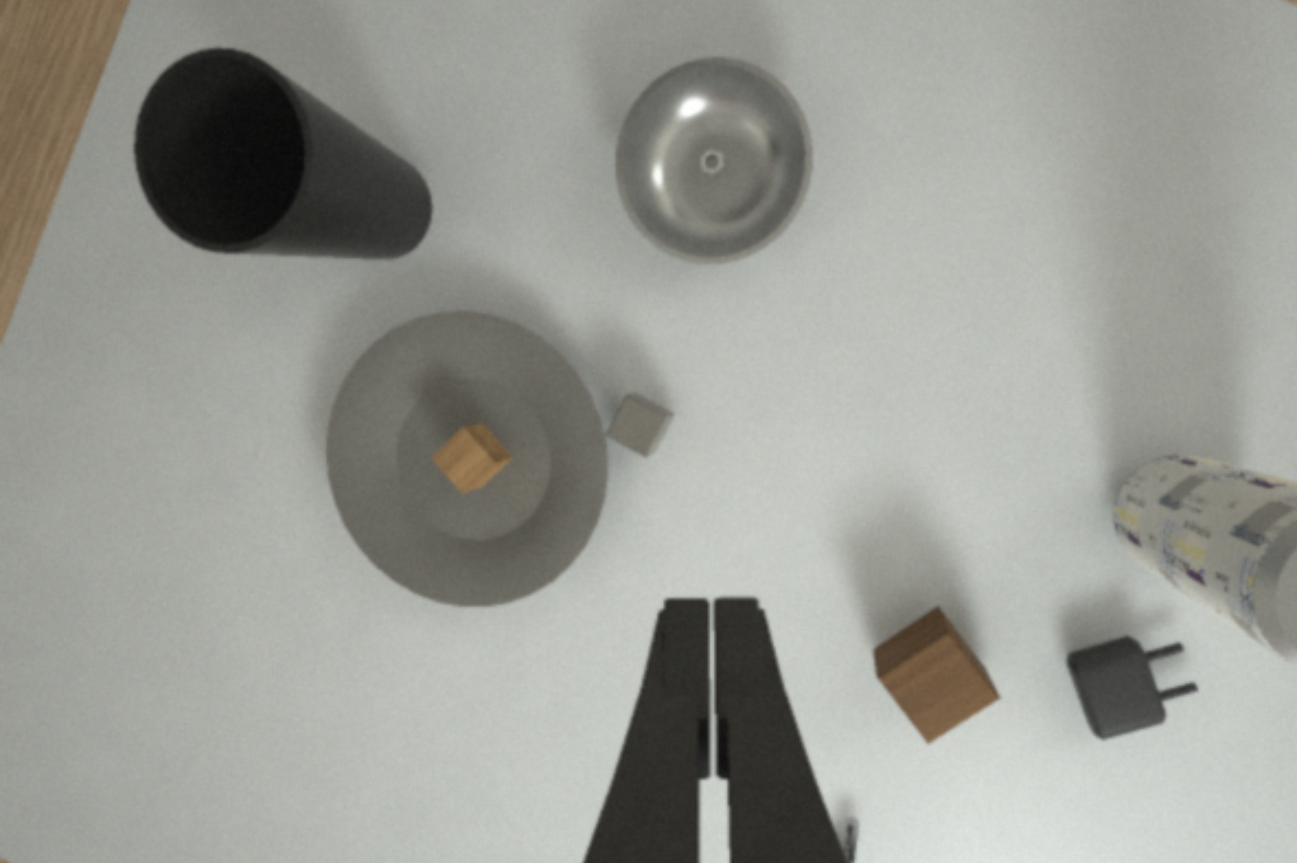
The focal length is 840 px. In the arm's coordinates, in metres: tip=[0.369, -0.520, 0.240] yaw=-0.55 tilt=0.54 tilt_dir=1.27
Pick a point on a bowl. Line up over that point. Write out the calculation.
Bowl: pixel (730, 128)
Where the gripper would land: (790, 456)
Error right in the picture ≈ -0.026 m
Error up in the picture ≈ 0.147 m
Picture right, in the arm's axes = (cos(yaw), sin(yaw)) = (cos(-0.55), sin(-0.55)) = (0.853, -0.523)
Picture up, in the arm's axes = (-sin(yaw), cos(yaw)) = (0.523, 0.853)
Move = error right × picture right + error up × picture up = -0.026 × (0.853, -0.523) + 0.147 × (0.523, 0.853) = (0.055, 0.139) m
New position = tip + move = (0.369, -0.520) + (0.055, 0.139) = (0.424, -0.381) m
Distance to move = √(0.055² + 0.139²) = 0.149 m
Already lined up (within 0.02 m)? 0.149 ≥ 0.02, so no
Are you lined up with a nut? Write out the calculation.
Nut: pixel (704, 163)
Where the gripper would land: (790, 456)
Error right in the picture ≈ -0.037 m
Error up in the picture ≈ 0.132 m
Picture right, in the arm's axes = (cos(yaw), sin(yaw)) = (cos(-0.55), sin(-0.55)) = (0.853, -0.523)
Picture up, in the arm's axes = (-sin(yaw), cos(yaw)) = (0.523, 0.853)
Move = error right × picture right + error up × picture up = -0.037 × (0.853, -0.523) + 0.132 × (0.523, 0.853) = (0.037, 0.132) m
New position = tip + move = (0.369, -0.520) + (0.037, 0.132) = (0.406, -0.388) m
Distance to move = √(0.037² + 0.132²) = 0.137 m
Lined up (within 0.02 m)? 0.137 ≥ 0.02, so no
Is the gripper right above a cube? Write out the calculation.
Cube: pixel (640, 423)
Where the gripper would land: (790, 456)
Error right in the picture ≈ -0.066 m
Error up in the picture ≈ 0.017 m
Picture right, in the arm's axes = (cos(yaw), sin(yaw)) = (cos(-0.55), sin(-0.55)) = (0.853, -0.523)
Picture up, in the arm's axes = (-sin(yaw), cos(yaw)) = (0.523, 0.853)
Move = error right × picture right + error up × picture up = -0.066 × (0.853, -0.523) + 0.017 × (0.523, 0.853) = (-0.047, 0.049) m
New position = tip + move = (0.369, -0.520) + (-0.047, 0.049) = (0.322, -0.471) m
Distance to move = √((-0.047)² + 0.049²) = 0.068 m
Lined up (within 0.02 m)? 0.068 ≥ 0.02, so no
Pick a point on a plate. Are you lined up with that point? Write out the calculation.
Plate: pixel (500, 515)
Where the gripper would land: (790, 456)
Error right in the picture ≈ -0.142 m
Error up in the picture ≈ -0.028 m
Picture right, in the arm's axes = (cos(yaw), sin(yaw)) = (cos(-0.55), sin(-0.55)) = (0.853, -0.523)
Picture up, in the arm's axes = (-sin(yaw), cos(yaw)) = (0.523, 0.853)
Move = error right × picture right + error up × picture up = -0.142 × (0.853, -0.523) + (-0.028) × (0.523, 0.853) = (-0.136, 0.050) m
New position = tip + move = (0.369, -0.520) + (-0.136, 0.050) = (0.233, -0.470) m
Distance to move = √((-0.136)² + 0.050²) = 0.145 m
Lined up (within 0.02 m)? 0.145 ≥ 0.02, so no
